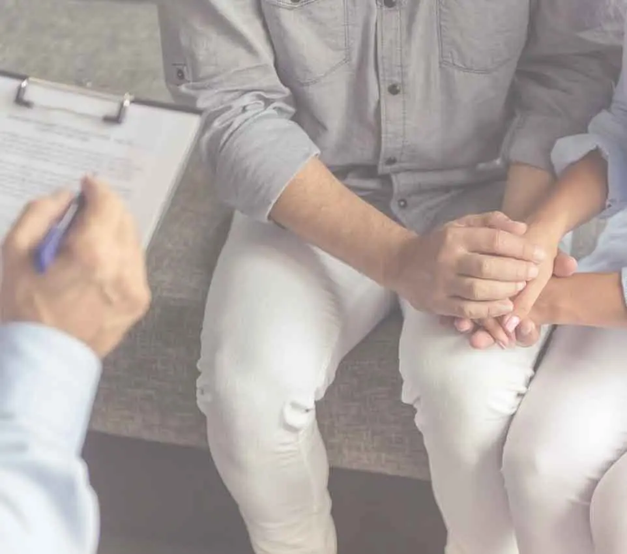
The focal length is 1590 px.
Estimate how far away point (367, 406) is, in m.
1.669
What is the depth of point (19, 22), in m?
2.116
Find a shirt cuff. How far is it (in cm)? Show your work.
Pixel: (261, 164)
Edges: (226, 202), (296, 125)
Span in pixels = √((296 - 226)² + (202 - 125)²) = 104 px
Real span ≈ 10.6 cm
Depth = focal length × real span / span in pixels = 1590 × 10.6 / 104 = 162.1 cm
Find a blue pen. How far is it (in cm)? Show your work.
Pixel: (57, 235)
Edges: (36, 269), (82, 193)
Span in pixels = √((82 - 36)² + (269 - 193)²) = 89 px
Real span ≈ 6.9 cm
Depth = focal length × real span / span in pixels = 1590 × 6.9 / 89 = 123.3 cm
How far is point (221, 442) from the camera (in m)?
1.614
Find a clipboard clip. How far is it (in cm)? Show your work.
Pixel: (79, 90)
Edges: (17, 87), (128, 107)
Span in pixels = √((128 - 17)² + (107 - 87)²) = 113 px
Real span ≈ 12.0 cm
Depth = focal length × real span / span in pixels = 1590 × 12.0 / 113 = 168.8 cm
